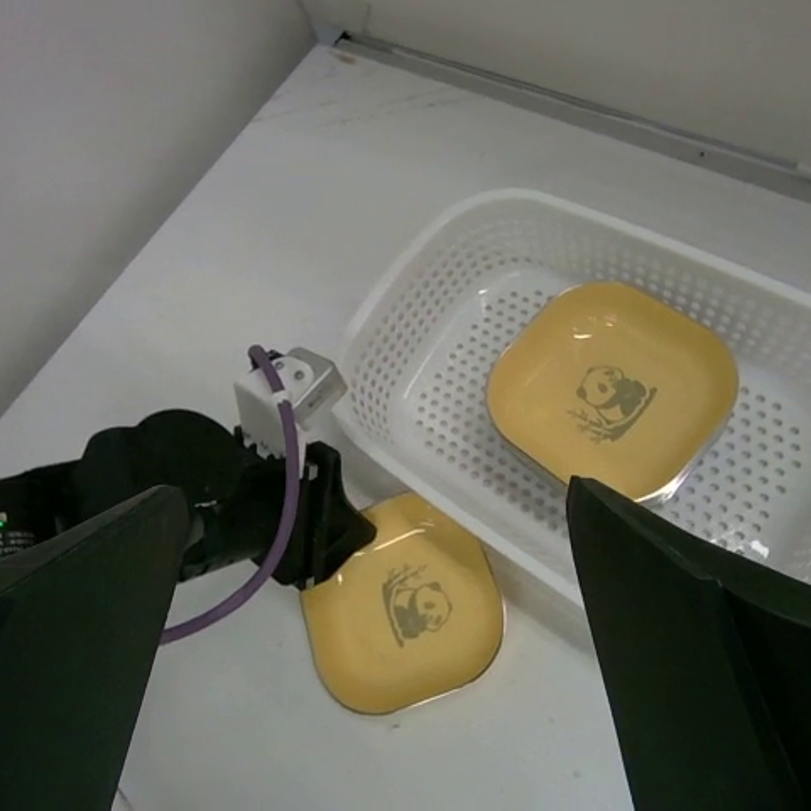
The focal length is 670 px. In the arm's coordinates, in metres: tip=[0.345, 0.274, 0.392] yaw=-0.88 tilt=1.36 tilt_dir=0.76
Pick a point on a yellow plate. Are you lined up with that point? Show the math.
Yellow plate: at (404, 625)
Going straight down, the gripper lands at: (552, 668)
Error right in the picture ≈ -0.104 m
Error up in the picture ≈ 0.034 m
Picture right, in the arm's axes = (cos(yaw), sin(yaw)) = (cos(-0.88), sin(-0.88)) = (0.637, -0.771)
Picture up, in the arm's axes = (-sin(yaw), cos(yaw)) = (0.771, 0.637)
Move = error right * picture right + error up * picture up = -0.104 * (0.637, -0.771) + 0.034 * (0.771, 0.637) = (-0.040, 0.102) m
Target = tip + move = (0.345, 0.274) + (-0.040, 0.102) = (0.305, 0.376) m
Length of the move = sqrt((-0.040)^2 + 0.102^2) = 0.110 m
Lined up (within 0.02 m)? 0.110 >= 0.02, so no
